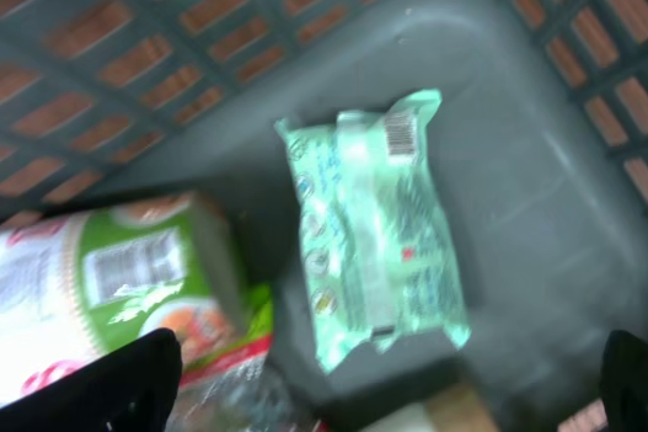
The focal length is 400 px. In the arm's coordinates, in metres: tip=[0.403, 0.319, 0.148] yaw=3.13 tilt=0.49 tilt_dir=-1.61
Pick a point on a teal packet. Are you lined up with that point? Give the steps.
Teal packet: pixel (385, 292)
Going straight down, the gripper lands at: (379, 291)
Gap right in the picture ≈ 0.003 m
Gap up in the picture ≈ 0.000 m
Picture right, in the arm's axes = (cos(yaw), sin(yaw)) = (cos(3.13), sin(3.13)) = (-1.000, 0.012)
Picture up, in the arm's axes = (-sin(yaw), cos(yaw)) = (-0.012, -1.000)
Move = gap right * picture right + gap up * picture up = 0.003 * (-1.000, 0.012) + 0.000 * (-0.012, -1.000) = (-0.003, 0.000) m
Goal = tip + move = (0.403, 0.319) + (-0.003, 0.000) = (0.400, 0.319) m
Distance to move = sqrt((-0.003)^2 + 0.000^2) = 0.003 m
Lined up (within 0.02 m)? 0.003 < 0.02, so yes
